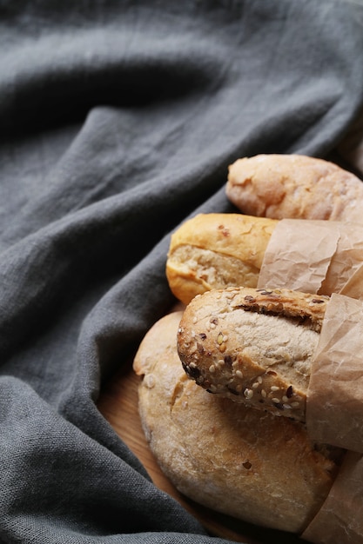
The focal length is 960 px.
Please identify which of the spot at pixel (154,271) and the round bread loaf located at (228,444) is nearest the camera. Reply in plain English.

It's the round bread loaf located at (228,444).

please estimate depth for the spot at pixel (170,354)
Roughly is fine. Reply in plain English.

Its depth is about 651 millimetres.

What's the depth of the spot at pixel (269,161) in this frame? Roughly is fine. Reply in plain English.

Roughly 691 millimetres.

Determine whether the spot at pixel (257,444) is positioned at a distance of less than 1000 millimetres from the camera.

yes

How far off is the round bread loaf located at (228,444) from the spot at pixel (257,444)? Roughly is fine. Reply in plain English.

It's about 18 millimetres.

Measure the spot at pixel (170,354) to the spot at pixel (154,271), straight line. Roughly is fine. Reply in plain English.

The distance is about 86 millimetres.

